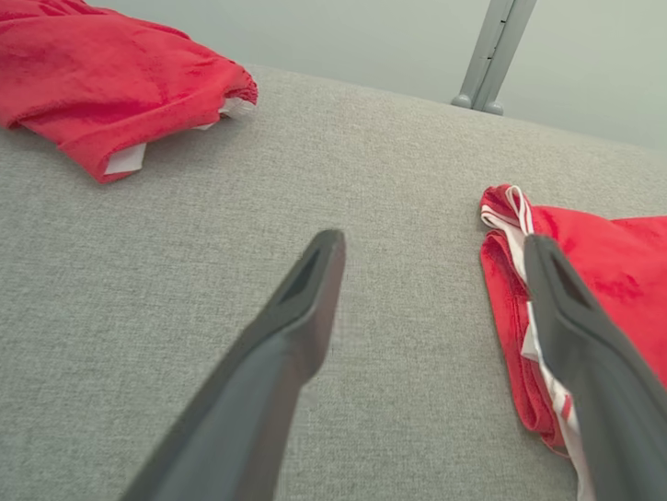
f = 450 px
(1) Could you check if the surface at [78, 196] is closer to the camera than 6.2 in?
1) No
2) Yes
Solution: 1
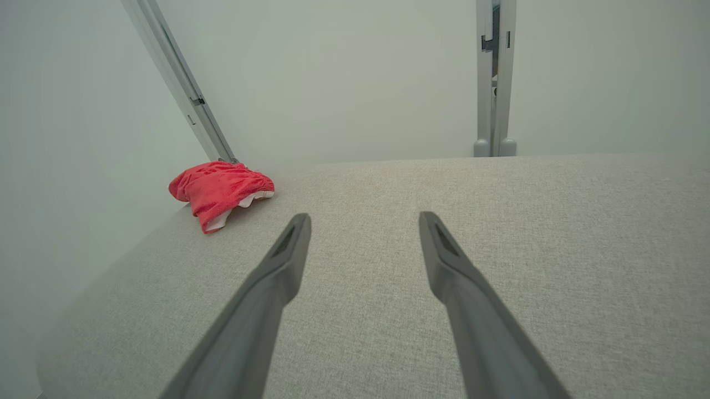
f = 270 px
(2) Could you check if the garment near [222, 190] is closer to the camera than 30 in?
1) Yes
2) No
Solution: 1
